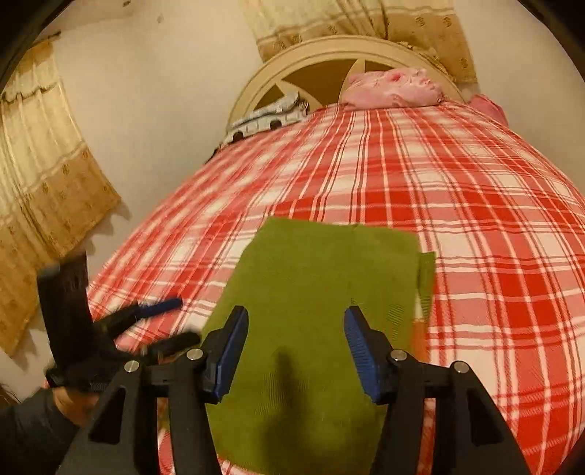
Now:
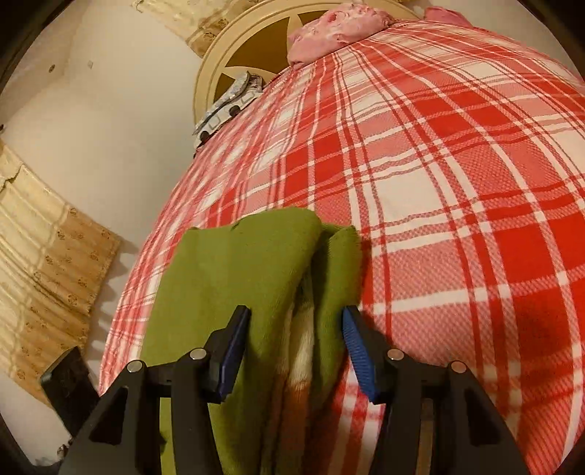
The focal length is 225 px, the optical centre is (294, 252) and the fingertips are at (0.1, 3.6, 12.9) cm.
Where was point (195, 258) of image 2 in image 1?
[290, 242]
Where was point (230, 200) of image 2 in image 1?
[304, 206]
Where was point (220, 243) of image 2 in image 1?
[327, 238]
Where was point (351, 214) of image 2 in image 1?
[421, 247]
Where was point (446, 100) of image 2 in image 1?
[482, 196]
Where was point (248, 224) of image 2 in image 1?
[364, 231]
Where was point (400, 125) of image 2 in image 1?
[452, 203]
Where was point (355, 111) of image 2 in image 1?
[422, 181]
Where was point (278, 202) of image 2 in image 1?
[361, 223]
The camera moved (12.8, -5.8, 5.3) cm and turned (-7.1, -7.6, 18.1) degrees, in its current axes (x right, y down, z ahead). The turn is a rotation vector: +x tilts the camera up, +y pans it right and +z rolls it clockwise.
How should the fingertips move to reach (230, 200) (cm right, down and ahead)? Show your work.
Match in image 1: (304, 206)
Lens distortion: small
With the camera's turn undone = (304, 206) rotated by (7.1, 7.6, -18.1) degrees = (315, 170)
Disparity in x = 315 - 230 = 85 px
Pixels from centre = 315 - 294 = 21 px
Depth = (focal length * move right - pixels from centre * move ahead) / disparity = (225 * 12.8 - 21 * 5.3) / 85 = (2880 - 111.3) / 85 = 2768.7 / 85 = 32.6 cm
Right of the camera: about -9.8 cm
Down from the camera: about -7.8 cm
From the fingertips = (right, down, depth) - fingertips = (-9.8, -7.8, 32.6) - (0.1, 3.6, 12.9) = (-9.9, -11.4, 19.7) cm
Between the fingers? no
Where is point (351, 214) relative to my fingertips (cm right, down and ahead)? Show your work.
Match in image 1: (421, 247)
Lens distortion: too large to triangulate
Estimated depth: about 15.8 cm
Right of the camera: about 4.1 cm
Down from the camera: about -2.8 cm
From the fingertips = (right, down, depth) - fingertips = (4.1, -2.8, 15.8) - (0.1, 3.6, 12.9) = (4.0, -6.4, 2.9) cm
Between the fingers? no
